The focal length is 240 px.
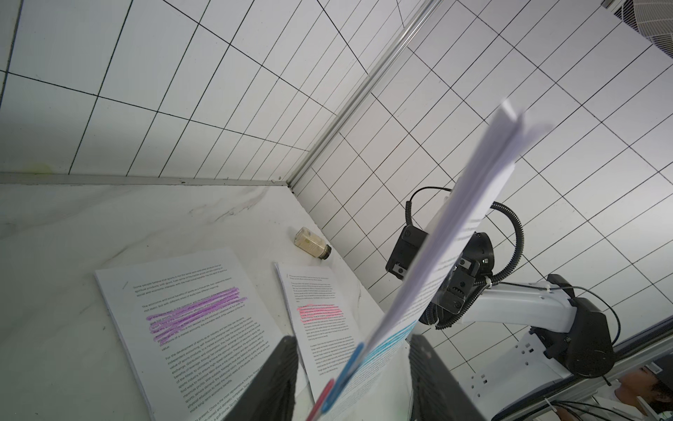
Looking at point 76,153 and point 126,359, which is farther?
point 76,153

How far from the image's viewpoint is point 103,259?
1.099 ft

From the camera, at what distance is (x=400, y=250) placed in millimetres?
314

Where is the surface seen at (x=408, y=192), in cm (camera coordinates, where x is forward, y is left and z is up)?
(78.2, -19.9, 6.0)

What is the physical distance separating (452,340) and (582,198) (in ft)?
1.728

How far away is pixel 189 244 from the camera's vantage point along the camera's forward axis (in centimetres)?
44.5

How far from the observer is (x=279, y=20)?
0.444 meters

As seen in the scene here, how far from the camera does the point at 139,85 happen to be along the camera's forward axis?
0.369 m

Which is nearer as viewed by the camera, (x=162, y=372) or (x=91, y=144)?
(x=162, y=372)

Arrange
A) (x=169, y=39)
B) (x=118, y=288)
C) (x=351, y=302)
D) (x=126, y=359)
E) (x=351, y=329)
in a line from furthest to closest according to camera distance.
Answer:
(x=351, y=302) > (x=351, y=329) > (x=169, y=39) > (x=118, y=288) > (x=126, y=359)

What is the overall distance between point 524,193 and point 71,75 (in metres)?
0.936

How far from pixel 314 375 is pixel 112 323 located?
32.2 centimetres

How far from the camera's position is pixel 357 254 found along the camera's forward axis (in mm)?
866

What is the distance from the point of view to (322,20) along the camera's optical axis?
1.669ft

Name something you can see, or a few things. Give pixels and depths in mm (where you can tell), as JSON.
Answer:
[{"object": "purple-banded document", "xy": [189, 327], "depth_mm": 356}, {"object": "blue paperclip", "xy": [350, 368]}, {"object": "pink paperclip", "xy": [322, 397]}, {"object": "pink-banded document", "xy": [320, 327], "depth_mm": 540}]

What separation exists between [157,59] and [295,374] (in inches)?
18.56

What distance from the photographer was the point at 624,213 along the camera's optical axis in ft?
1.931

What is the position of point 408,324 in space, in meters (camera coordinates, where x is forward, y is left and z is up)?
(0.110, -0.028, -0.049)
